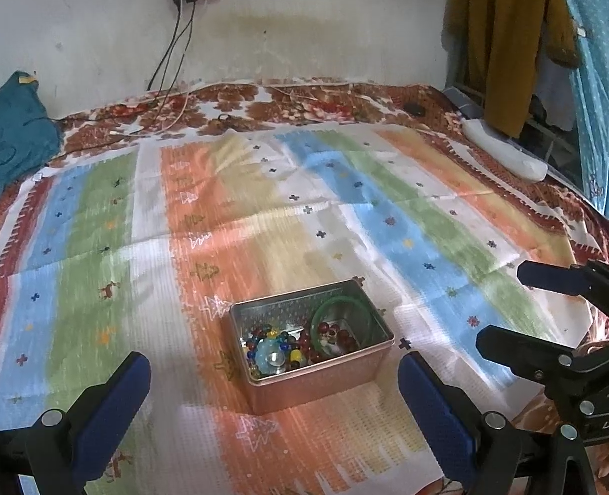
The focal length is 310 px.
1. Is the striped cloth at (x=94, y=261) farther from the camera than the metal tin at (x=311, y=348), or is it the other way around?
It would be the striped cloth.
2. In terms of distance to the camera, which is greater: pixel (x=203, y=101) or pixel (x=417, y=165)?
My answer is pixel (x=203, y=101).
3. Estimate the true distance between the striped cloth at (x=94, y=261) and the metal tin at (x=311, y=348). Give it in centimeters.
About 34.0cm.
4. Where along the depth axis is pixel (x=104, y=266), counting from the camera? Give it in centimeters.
About 37.8cm from the camera.
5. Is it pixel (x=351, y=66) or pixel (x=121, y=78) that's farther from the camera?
I'd go with pixel (x=351, y=66).
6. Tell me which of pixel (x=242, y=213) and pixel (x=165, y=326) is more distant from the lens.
It would be pixel (x=242, y=213).
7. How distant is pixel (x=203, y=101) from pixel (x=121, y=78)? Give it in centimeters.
About 33.5cm.
